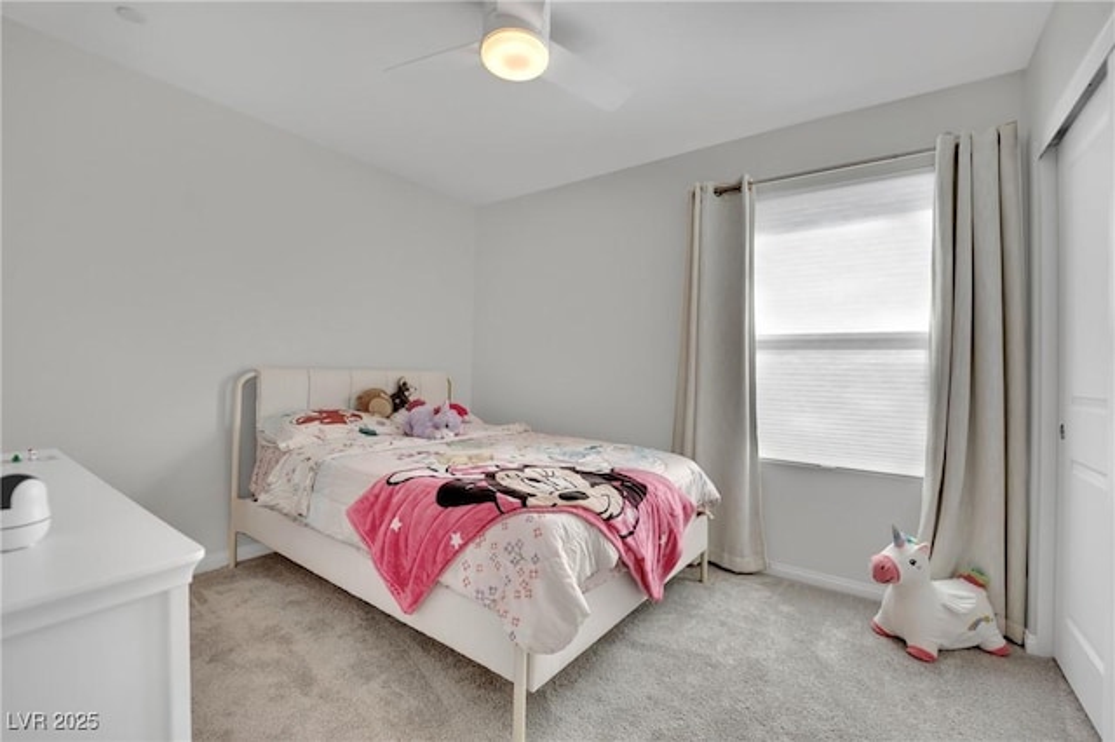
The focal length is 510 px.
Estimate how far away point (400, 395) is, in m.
3.49
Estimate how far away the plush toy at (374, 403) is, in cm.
331.1
